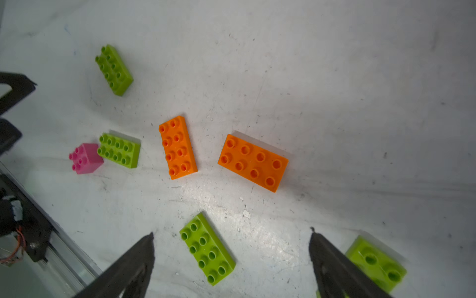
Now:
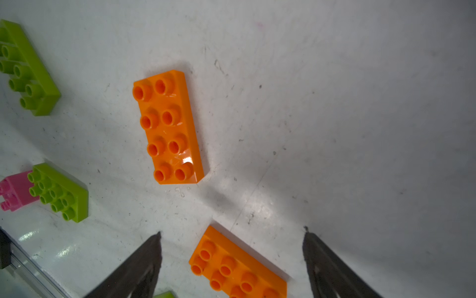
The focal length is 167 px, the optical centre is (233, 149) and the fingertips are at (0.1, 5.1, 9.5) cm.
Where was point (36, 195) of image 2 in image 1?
[102, 154]
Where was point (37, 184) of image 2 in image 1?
[104, 145]
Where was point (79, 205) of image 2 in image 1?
[134, 154]
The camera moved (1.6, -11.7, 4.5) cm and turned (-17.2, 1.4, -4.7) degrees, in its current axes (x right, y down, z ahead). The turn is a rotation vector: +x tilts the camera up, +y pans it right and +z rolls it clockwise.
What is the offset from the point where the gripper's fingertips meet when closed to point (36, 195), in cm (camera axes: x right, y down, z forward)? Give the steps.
Same point in image 1: (102, 154)
Lens distortion: small
Corrected for the turn = (102, 154) rotated by (17.2, -1.4, 4.7) degrees = (91, 90)
Shift in y = 90 − 195 = -105 px
Pixels from centre = 90 − 149 = -59 px
Depth = (focal length × move down − pixels from centre × move ahead) / shift = (167 × (-11.7) − (-59) × 4.5) / (-105) = (-1953.9 − (-265.5)) / (-105) = -1688.4 / (-105) = 16.1 cm
Right of the camera ≈ -19.0 cm
Down from the camera ≈ 4.1 cm
From the fingertips = (right, down, depth) − fingertips = (-19.0, 4.1, 16.1) − (0.1, 5.1, 9.5) = (-19.1, -1.0, 6.6) cm
Between the fingers? no
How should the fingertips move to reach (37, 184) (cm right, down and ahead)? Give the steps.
Same point in image 1: (104, 145)
Lens distortion: small
Corrected for the turn = (104, 145) rotated by (17.2, -1.4, 4.7) degrees = (92, 80)
Shift in y = 80 − 184 = -104 px
Pixels from centre = 80 − 149 = -69 px
Depth = (focal length × move down − pixels from centre × move ahead) / shift = (167 × (-11.7) − (-69) × 4.5) / (-104) = (-1953.9 − (-310.5)) / (-104) = -1643.4 / (-104) = 15.8 cm
Right of the camera ≈ -18.6 cm
Down from the camera ≈ 3.1 cm
From the fingertips = (right, down, depth) − fingertips = (-18.6, 3.1, 15.8) − (0.1, 5.1, 9.5) = (-18.7, -2.0, 6.3) cm
Between the fingers? no
